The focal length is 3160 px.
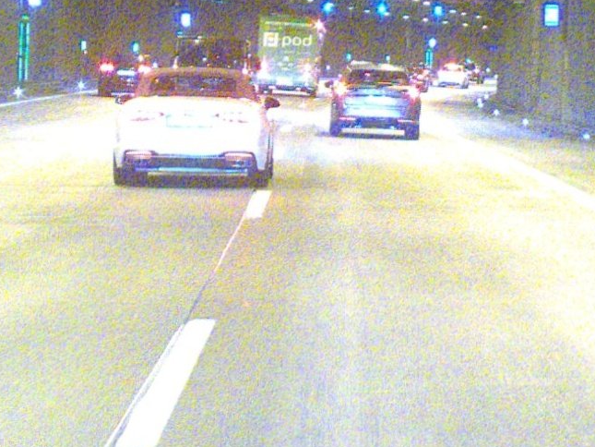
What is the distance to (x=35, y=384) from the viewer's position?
15134 millimetres

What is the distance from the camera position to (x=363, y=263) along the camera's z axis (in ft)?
79.5

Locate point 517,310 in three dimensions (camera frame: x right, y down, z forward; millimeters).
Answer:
(1374, 543, 19743)

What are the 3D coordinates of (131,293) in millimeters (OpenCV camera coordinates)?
(-1080, 448, 20676)

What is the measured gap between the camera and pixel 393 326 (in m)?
18.5

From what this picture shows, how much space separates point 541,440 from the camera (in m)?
12.9

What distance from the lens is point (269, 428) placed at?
1335cm

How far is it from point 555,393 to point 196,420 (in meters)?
1.91

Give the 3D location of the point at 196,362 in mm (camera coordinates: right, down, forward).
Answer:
(-514, 706, 16265)

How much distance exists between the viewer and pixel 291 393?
1481 centimetres

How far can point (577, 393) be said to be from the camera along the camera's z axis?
14.7m

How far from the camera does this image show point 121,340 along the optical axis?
17547mm

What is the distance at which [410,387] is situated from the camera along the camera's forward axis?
1496cm
